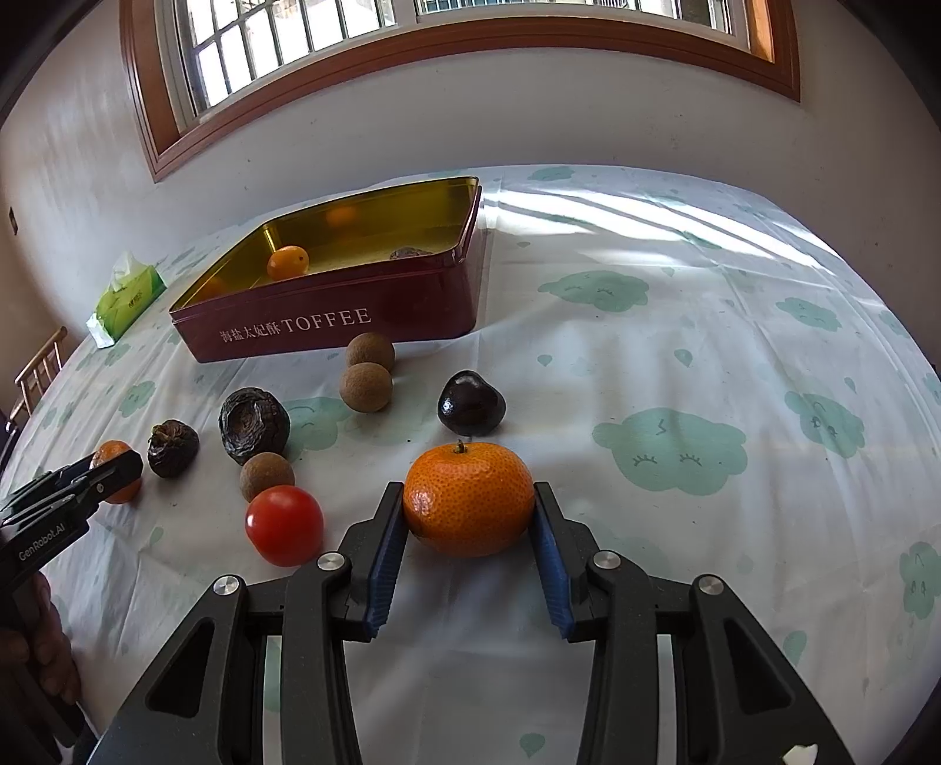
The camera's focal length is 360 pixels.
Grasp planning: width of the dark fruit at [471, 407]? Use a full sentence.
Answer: A gripper closing on the dark fruit at [471, 407] needs an opening of about 2.6 cm.
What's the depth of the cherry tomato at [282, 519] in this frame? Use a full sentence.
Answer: From the look of it, the cherry tomato at [282, 519] is 11.0 cm from the camera.
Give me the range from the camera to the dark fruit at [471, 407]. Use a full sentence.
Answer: Seen from the camera, the dark fruit at [471, 407] lies at a depth of 14.2 cm.
